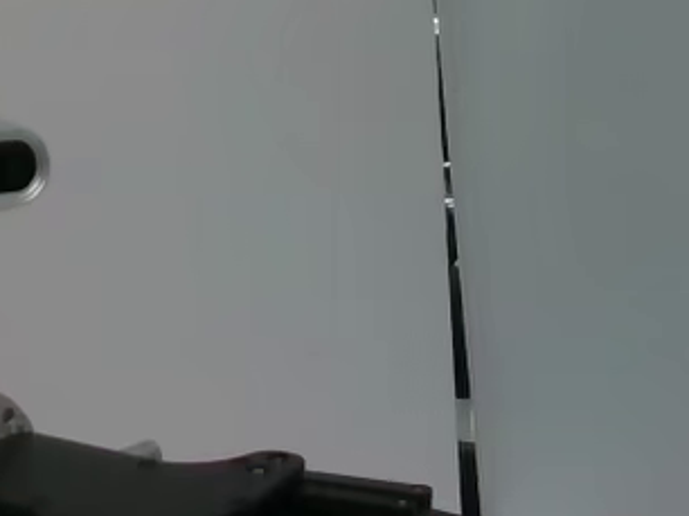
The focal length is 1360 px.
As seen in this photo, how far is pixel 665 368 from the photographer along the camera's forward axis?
31.77 inches

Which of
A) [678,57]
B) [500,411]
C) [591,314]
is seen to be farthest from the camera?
[500,411]

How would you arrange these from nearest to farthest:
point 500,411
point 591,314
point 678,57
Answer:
1. point 678,57
2. point 591,314
3. point 500,411

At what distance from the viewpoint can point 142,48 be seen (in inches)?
33.21

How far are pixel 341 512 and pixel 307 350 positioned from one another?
0.583 meters

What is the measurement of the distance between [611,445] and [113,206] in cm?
34.0

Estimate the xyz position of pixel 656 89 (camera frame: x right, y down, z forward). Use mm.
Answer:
(184, -99, 789)

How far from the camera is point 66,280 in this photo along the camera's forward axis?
0.819m

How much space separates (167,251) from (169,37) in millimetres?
133

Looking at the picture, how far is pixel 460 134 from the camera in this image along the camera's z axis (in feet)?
3.153

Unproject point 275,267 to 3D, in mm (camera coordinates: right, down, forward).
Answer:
(-44, 6, 889)

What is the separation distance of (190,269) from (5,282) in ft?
0.366

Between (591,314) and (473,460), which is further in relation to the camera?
(473,460)

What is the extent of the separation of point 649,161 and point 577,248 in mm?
89

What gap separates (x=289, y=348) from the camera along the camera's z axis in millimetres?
893

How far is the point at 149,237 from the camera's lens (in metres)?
0.845

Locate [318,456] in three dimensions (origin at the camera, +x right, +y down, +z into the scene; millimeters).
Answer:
(-16, 128, 903)

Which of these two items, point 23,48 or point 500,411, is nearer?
point 23,48

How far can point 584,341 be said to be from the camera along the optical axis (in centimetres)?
86.7

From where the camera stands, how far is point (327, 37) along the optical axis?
2.991 feet

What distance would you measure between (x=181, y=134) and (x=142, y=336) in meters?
0.126

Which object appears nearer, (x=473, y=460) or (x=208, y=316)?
(x=208, y=316)

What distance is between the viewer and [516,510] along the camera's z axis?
94.4 centimetres
